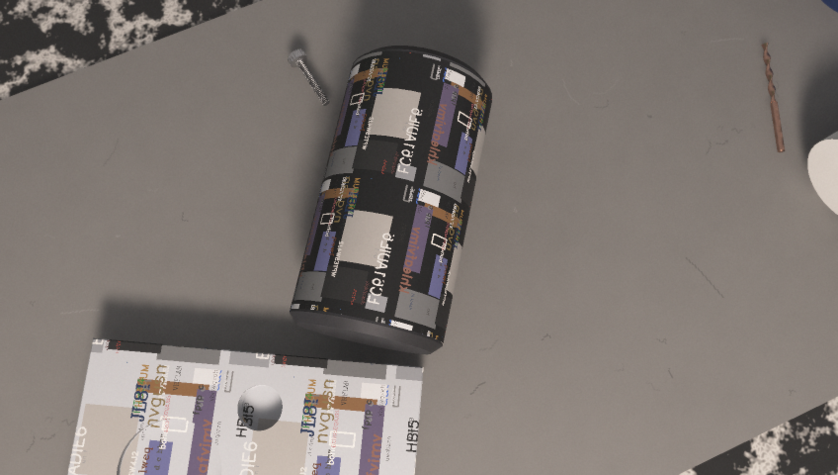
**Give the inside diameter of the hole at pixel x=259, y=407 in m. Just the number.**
0.02

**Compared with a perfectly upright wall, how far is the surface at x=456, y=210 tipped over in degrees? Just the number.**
35

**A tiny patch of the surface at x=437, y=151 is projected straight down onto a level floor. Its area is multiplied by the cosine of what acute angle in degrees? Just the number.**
25

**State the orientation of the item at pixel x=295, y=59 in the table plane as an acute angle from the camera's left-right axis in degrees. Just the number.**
58

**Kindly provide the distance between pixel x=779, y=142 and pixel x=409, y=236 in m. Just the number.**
0.20

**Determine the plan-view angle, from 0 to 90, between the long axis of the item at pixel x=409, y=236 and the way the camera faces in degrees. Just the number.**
8

